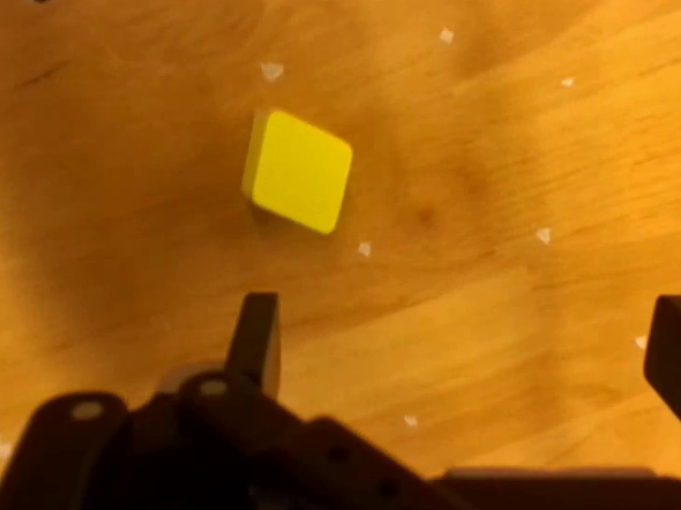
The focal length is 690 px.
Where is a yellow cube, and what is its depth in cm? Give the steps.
Location: (302, 172)
Opposite edges: (276, 215), (313, 126)
Apparent size = √((313 - 276)² + (215 - 126)²) = 96 px
True size ≈ 2.9 cm
Depth = focal length × true size / apparent size = 690 × 2.9 / 96 = 20.8 cm
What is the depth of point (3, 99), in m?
0.214
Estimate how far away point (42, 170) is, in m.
0.221
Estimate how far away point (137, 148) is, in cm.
22.5
